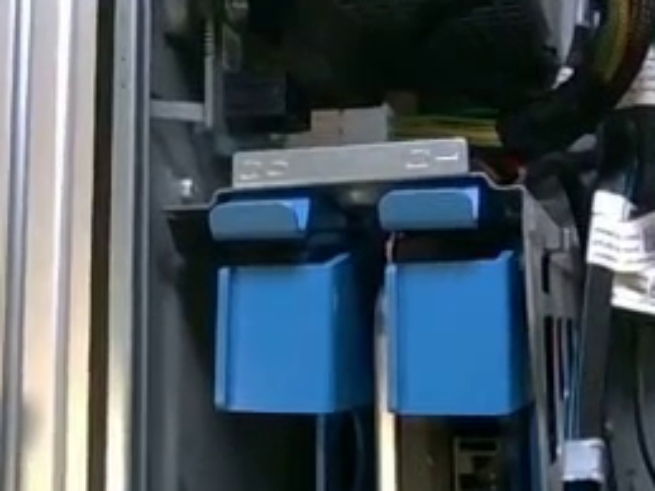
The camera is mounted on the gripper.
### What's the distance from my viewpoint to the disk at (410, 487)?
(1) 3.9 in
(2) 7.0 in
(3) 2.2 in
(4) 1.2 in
(2) 7.0 in

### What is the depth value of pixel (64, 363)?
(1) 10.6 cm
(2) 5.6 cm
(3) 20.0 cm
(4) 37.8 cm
(4) 37.8 cm

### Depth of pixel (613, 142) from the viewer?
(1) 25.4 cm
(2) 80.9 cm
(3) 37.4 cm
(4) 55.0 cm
(1) 25.4 cm

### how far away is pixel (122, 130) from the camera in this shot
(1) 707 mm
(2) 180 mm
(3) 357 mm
(2) 180 mm

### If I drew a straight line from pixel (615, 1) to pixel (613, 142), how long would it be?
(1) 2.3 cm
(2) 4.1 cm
(2) 4.1 cm

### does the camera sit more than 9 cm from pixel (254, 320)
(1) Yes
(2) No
(1) Yes

